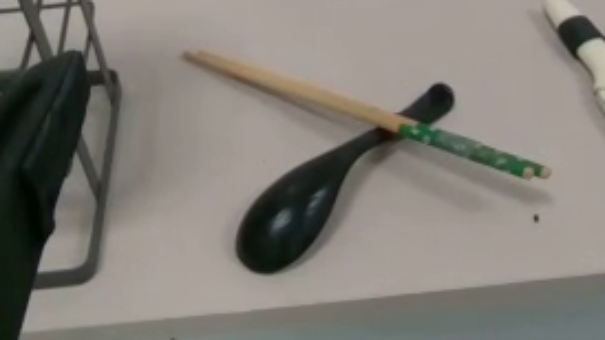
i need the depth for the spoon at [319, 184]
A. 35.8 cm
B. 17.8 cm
A.
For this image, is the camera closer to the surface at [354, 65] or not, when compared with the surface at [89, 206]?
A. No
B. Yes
A.
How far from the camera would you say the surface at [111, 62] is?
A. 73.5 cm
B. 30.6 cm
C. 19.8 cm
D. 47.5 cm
D.
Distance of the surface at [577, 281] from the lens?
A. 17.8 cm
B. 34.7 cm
B.
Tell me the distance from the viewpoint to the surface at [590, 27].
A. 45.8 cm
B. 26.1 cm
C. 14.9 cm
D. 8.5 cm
A.
